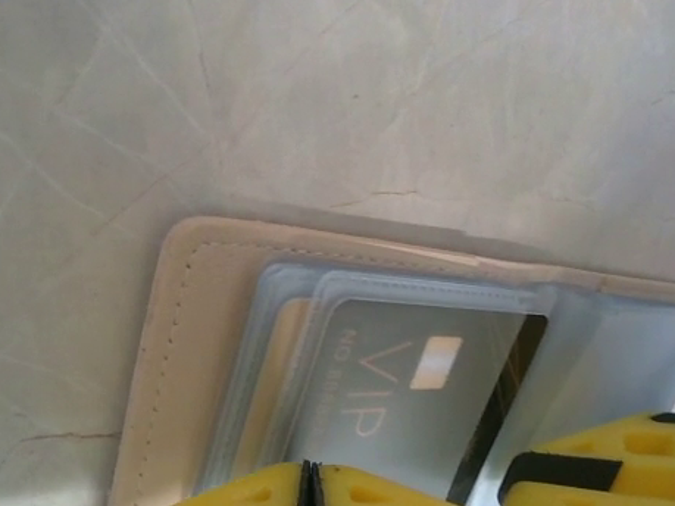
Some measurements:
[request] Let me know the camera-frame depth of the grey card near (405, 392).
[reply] 11.7 centimetres
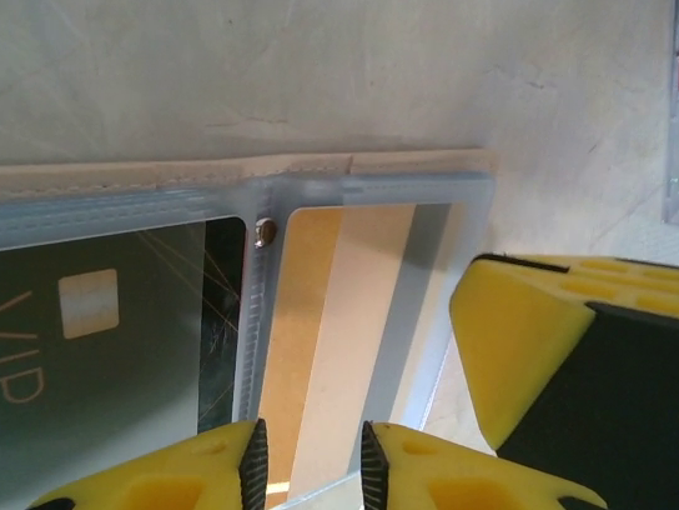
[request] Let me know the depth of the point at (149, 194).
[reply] 7.9 centimetres
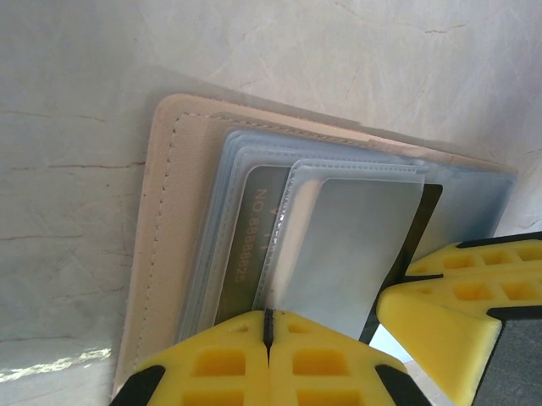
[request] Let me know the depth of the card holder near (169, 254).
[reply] 7.9 centimetres
